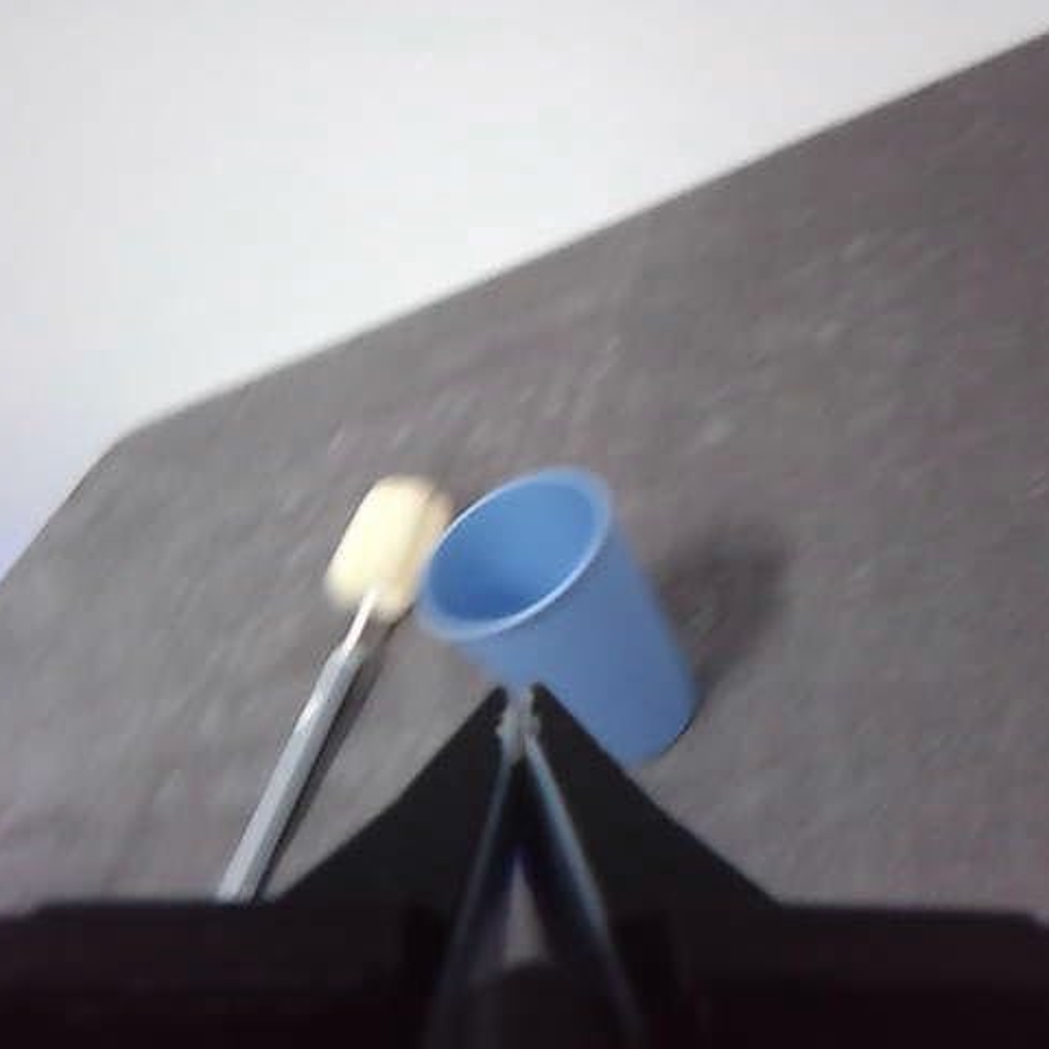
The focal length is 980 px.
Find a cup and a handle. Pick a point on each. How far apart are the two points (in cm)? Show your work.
Cup: at (543, 628), depth ≈ 33.7 cm
Handle: at (248, 868), depth ≈ 47.0 cm
Offset across the image ≈ 18.8 cm
Depth offset = 47.0 - 33.7 = 13.3 cm
Straight-line distance = √(offset across the image² + depth offset²) = √(18.8² + 13.3²) = 23.0 cm
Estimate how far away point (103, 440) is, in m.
1.124
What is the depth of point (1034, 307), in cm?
46.8
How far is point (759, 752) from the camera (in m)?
0.376
